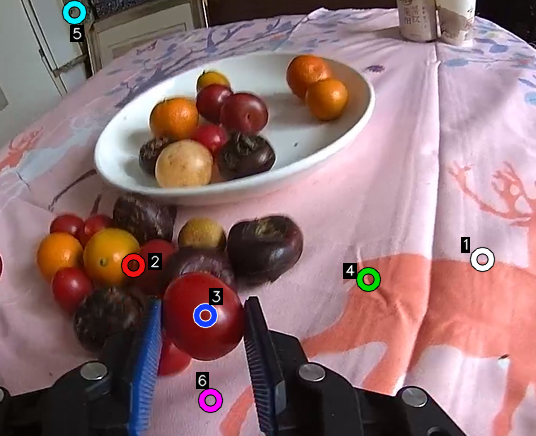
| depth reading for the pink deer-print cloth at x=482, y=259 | 7 inches |
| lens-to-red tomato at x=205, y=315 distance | 4 inches |
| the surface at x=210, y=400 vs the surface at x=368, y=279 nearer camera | The surface at x=210, y=400 |
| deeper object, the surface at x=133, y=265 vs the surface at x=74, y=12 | The surface at x=74, y=12 |
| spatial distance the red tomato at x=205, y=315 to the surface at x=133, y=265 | 4 inches |
